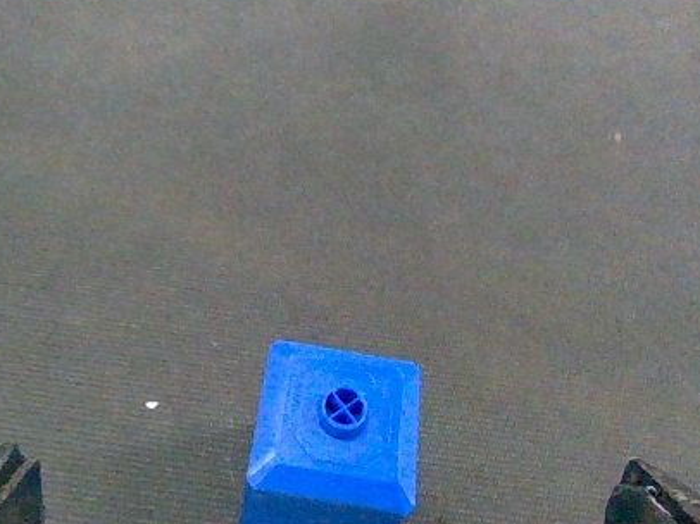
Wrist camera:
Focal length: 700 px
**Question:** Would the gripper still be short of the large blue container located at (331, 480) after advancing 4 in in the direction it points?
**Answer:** No.

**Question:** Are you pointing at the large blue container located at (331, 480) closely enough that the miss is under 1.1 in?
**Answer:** No.

